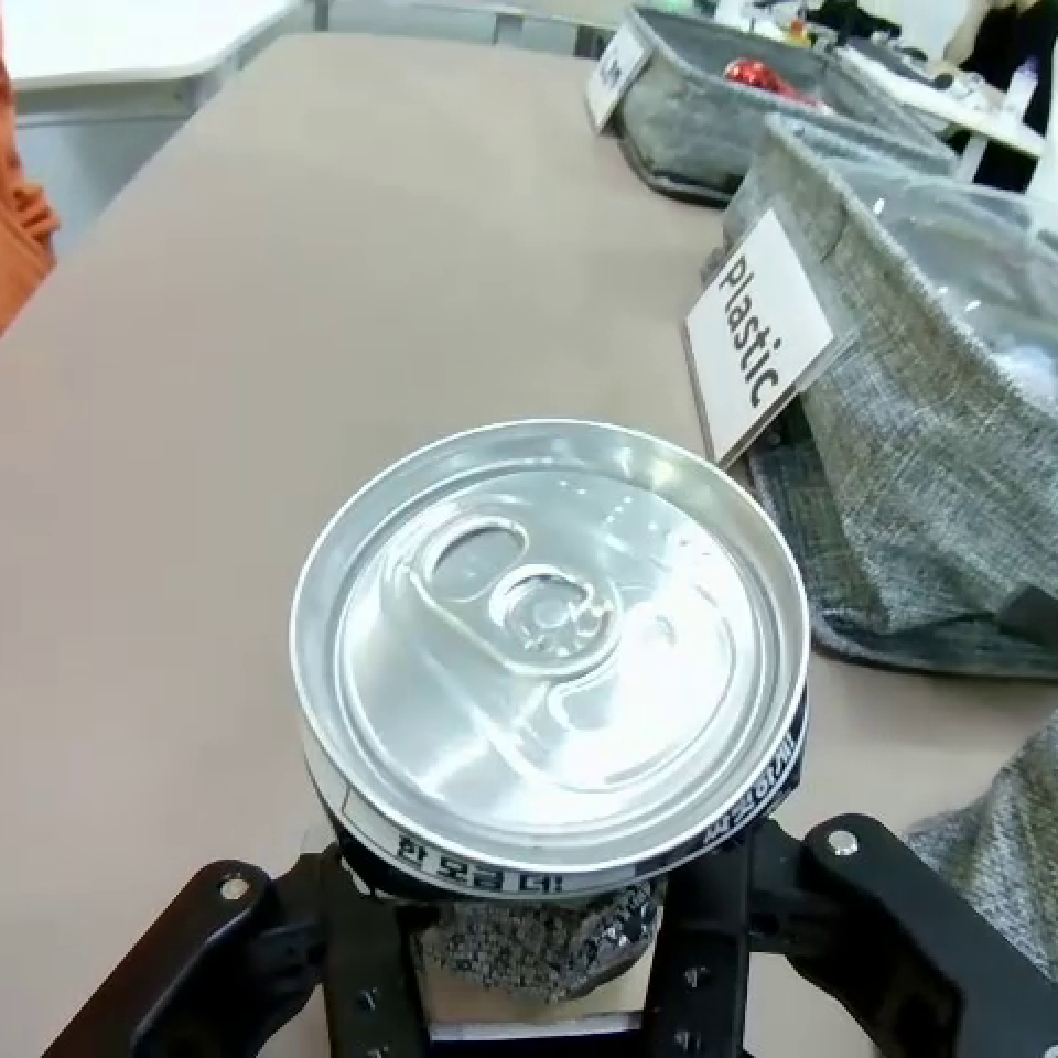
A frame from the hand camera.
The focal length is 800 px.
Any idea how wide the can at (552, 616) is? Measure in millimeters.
About 56 millimeters

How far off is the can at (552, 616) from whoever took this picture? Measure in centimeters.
About 8.5 centimeters

